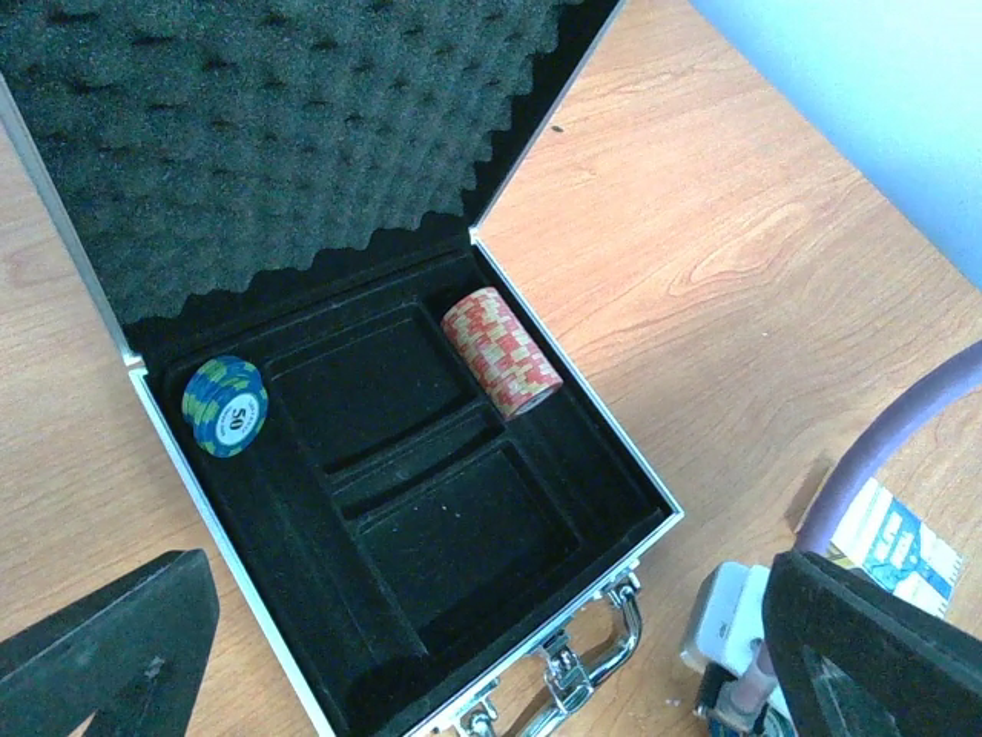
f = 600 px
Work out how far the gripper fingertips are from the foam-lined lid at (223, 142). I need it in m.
0.177 meters
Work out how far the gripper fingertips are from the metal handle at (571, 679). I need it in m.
0.222 meters
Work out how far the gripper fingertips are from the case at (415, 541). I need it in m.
0.217 meters
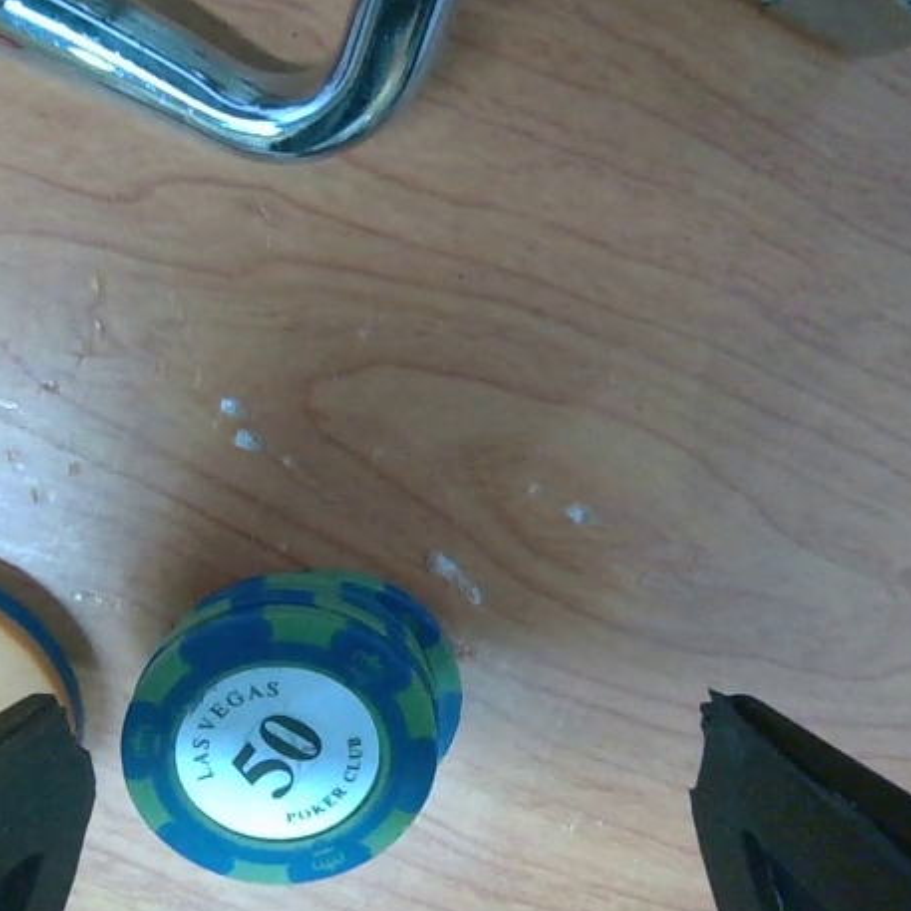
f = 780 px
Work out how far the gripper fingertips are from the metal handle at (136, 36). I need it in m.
0.085 meters
